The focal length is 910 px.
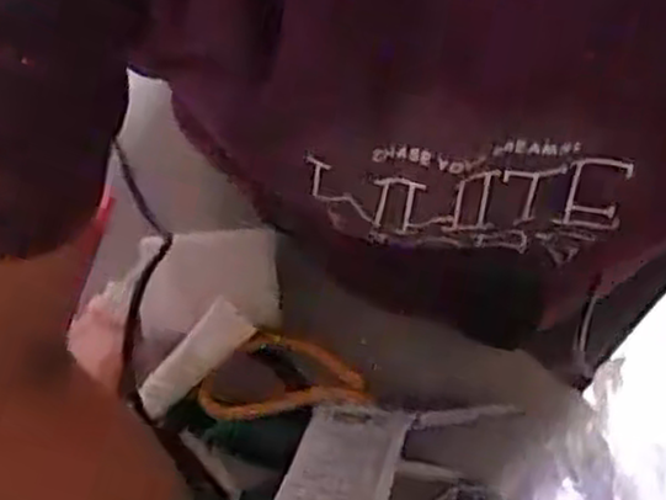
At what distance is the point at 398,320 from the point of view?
21.97 inches

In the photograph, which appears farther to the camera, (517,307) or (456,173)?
(517,307)

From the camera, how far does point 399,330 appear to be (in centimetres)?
55.7

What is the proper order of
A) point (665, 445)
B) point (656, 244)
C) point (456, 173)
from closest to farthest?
point (456, 173)
point (656, 244)
point (665, 445)

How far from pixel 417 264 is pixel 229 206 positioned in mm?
196

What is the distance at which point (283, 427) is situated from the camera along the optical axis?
0.54 m

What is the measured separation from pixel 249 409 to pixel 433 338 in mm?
119

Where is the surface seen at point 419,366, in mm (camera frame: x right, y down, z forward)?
(52, 71, 553)

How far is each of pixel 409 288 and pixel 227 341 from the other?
0.377ft

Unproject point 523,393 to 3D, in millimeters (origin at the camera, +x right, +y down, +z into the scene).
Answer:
(113, 85, 538)

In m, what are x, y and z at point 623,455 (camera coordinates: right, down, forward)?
(0.151, 0.107, 0.471)

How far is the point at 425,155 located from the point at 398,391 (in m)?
0.28

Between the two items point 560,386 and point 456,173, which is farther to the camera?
point 560,386

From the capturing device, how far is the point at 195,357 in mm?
534

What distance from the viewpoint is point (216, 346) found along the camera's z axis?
536mm

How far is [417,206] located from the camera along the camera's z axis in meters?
0.31

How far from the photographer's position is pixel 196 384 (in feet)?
1.77

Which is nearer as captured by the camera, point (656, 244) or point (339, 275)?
point (656, 244)

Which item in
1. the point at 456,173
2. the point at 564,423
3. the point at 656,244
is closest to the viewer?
the point at 456,173

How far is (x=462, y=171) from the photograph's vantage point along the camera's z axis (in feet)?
0.98

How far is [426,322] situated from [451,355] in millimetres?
25

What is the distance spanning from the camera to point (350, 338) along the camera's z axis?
0.55 metres
